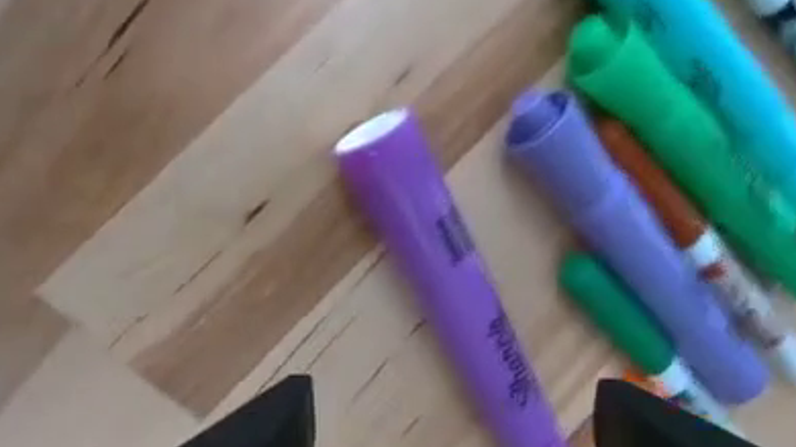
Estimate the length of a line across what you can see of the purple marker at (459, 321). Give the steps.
Physical size ~ 1.7 cm
Opposite edges: (436, 333), (501, 303)
Size in pixels = sqrt((501 - 436)**2 + (333 - 303)**2) = 72 px
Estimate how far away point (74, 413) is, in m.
0.14
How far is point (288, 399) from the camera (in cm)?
9.3
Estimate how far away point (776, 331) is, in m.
0.22
